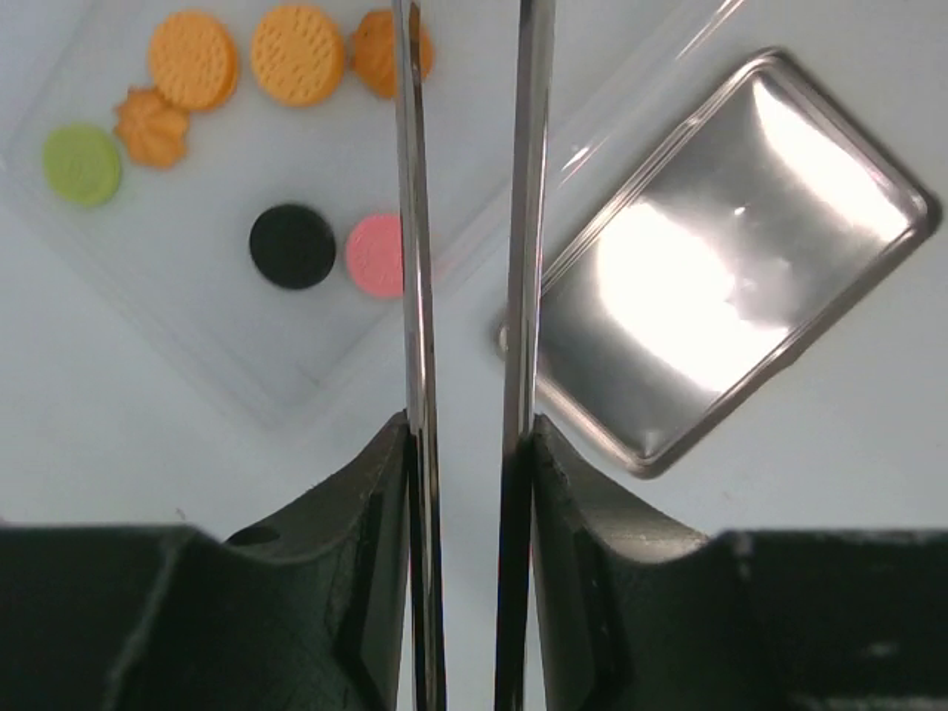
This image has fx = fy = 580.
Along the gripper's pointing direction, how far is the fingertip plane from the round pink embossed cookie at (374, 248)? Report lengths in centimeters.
16.1 centimeters
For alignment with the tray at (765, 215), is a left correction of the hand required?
No
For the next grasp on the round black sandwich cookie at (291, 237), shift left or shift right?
Left
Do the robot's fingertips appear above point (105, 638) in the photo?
Yes
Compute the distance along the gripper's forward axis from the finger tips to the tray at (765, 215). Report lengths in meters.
0.153 meters
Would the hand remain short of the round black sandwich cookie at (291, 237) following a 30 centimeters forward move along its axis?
No
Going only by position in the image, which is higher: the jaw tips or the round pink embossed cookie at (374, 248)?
The round pink embossed cookie at (374, 248)
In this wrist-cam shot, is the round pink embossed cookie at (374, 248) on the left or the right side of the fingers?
Left
